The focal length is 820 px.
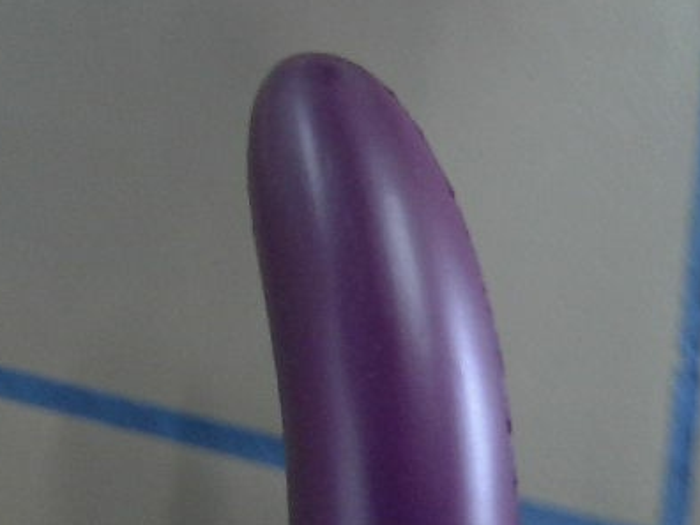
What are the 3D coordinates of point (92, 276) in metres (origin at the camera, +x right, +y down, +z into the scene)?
(-0.087, 0.005, 0.276)

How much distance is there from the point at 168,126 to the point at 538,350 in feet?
0.485

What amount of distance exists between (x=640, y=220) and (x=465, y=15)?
95 millimetres

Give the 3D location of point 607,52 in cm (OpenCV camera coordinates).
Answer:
(9.1, -7.4, 29.4)

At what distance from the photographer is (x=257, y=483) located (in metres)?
0.265

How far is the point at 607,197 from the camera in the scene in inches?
11.21

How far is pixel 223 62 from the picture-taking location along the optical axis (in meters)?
0.290

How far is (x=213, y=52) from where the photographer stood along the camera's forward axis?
291 millimetres

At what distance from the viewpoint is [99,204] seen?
0.920ft

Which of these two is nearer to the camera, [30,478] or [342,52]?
[30,478]

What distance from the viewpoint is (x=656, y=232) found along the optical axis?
0.928 ft

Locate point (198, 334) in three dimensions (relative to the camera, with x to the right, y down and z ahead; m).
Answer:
(-0.050, 0.024, 0.273)

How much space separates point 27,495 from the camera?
0.862 ft

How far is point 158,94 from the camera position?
0.943 feet

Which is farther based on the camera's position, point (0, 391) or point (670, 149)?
point (670, 149)

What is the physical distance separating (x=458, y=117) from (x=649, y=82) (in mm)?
69

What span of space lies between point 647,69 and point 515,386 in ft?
0.400

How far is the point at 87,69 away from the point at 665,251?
21.0 centimetres

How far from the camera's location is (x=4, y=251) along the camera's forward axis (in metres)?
0.277

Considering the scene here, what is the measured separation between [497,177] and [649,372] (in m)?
0.083
